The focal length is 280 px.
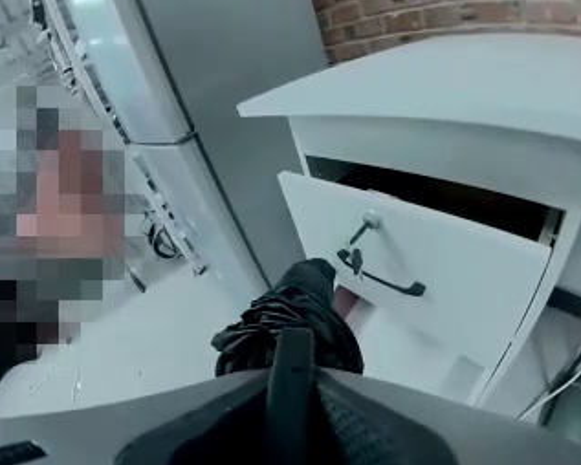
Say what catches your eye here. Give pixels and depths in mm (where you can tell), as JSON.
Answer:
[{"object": "white desk drawer", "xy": [418, 279], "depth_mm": 264}, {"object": "black folded umbrella", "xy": [286, 315]}]

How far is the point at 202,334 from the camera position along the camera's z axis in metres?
1.03

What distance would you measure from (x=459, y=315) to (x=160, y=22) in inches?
27.75

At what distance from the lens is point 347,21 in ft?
2.33

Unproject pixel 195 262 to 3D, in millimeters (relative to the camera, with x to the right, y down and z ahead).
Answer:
(-467, 149, 1318)

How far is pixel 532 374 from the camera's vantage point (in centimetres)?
55.6

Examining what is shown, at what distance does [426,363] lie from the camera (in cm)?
43.4

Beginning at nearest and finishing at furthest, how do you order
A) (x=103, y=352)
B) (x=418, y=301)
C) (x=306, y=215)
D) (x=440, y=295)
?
(x=440, y=295), (x=418, y=301), (x=306, y=215), (x=103, y=352)

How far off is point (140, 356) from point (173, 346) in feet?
0.54

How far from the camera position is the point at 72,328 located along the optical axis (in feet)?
4.15

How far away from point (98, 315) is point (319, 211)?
1523 mm

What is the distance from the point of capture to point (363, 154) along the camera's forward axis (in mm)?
288

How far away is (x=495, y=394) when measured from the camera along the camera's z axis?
562 millimetres

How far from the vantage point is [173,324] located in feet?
3.65

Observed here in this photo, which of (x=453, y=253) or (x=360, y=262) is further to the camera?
(x=360, y=262)

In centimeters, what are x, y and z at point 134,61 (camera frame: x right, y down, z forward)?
(-32.0, -35.0, 47.2)

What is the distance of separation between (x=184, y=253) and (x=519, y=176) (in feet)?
4.35

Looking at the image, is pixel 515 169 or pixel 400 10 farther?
pixel 400 10
